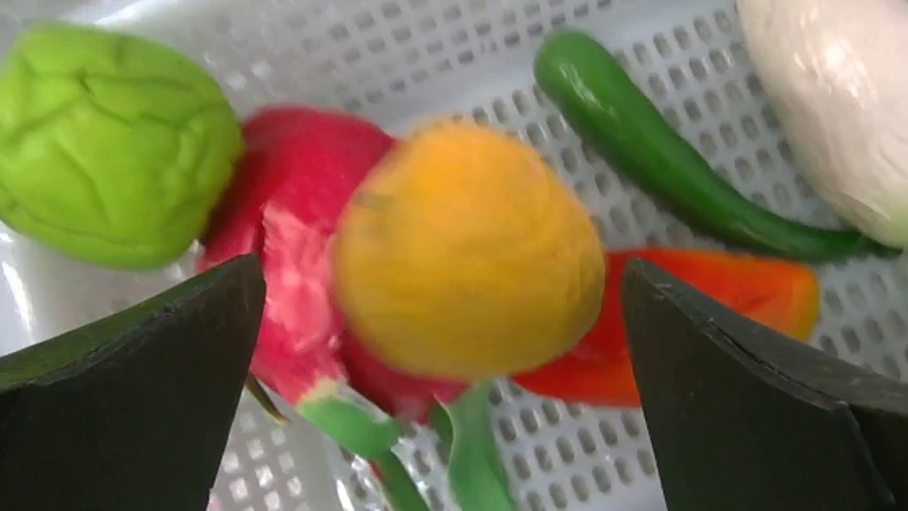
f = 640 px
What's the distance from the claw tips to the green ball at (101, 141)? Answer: 9.0 centimeters
